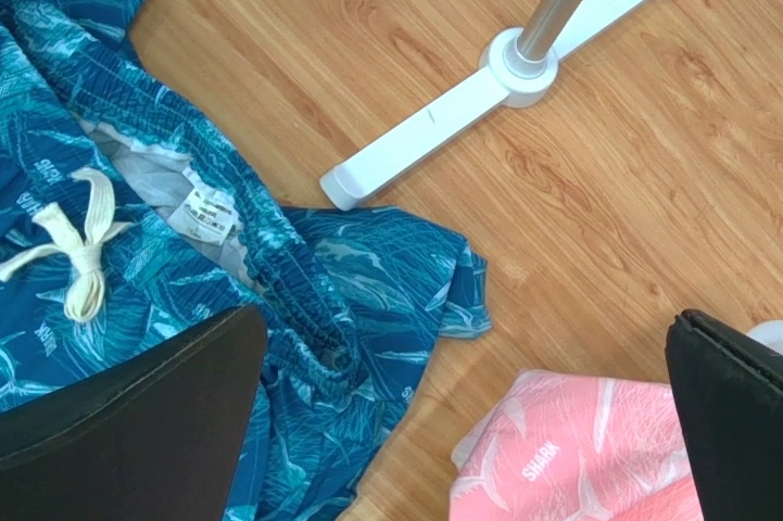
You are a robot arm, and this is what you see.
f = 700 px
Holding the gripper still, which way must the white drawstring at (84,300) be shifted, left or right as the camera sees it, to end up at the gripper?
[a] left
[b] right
b
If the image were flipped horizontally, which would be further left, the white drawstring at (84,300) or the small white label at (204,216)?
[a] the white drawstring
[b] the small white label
b
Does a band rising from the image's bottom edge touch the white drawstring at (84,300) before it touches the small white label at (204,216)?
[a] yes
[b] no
a
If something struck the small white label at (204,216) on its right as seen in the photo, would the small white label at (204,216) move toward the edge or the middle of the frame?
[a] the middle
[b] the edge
b
